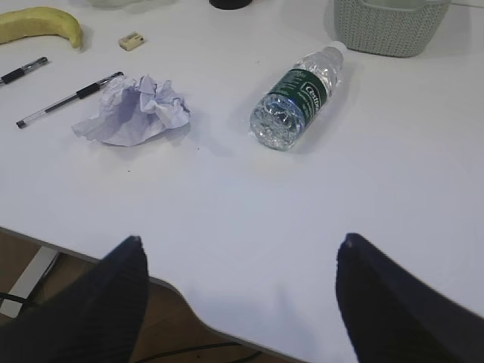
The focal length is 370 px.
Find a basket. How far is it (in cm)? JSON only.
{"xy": [395, 28], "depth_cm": 48.7}
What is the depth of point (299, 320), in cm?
31.5
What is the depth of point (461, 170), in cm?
40.0
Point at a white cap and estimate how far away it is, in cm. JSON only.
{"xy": [336, 44], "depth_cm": 49.1}
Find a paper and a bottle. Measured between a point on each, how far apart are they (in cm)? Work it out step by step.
Paper: at (133, 111), depth ≈ 43.9 cm
Bottle: at (288, 109), depth ≈ 39.6 cm
Difference across the image ≈ 17.8 cm
Depth difference = 43.9 − 39.6 = 4.3 cm
Distance = √(difference across the image² + depth difference²) = √(17.8² + 4.3²) = 18.3 cm
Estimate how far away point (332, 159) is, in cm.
41.9
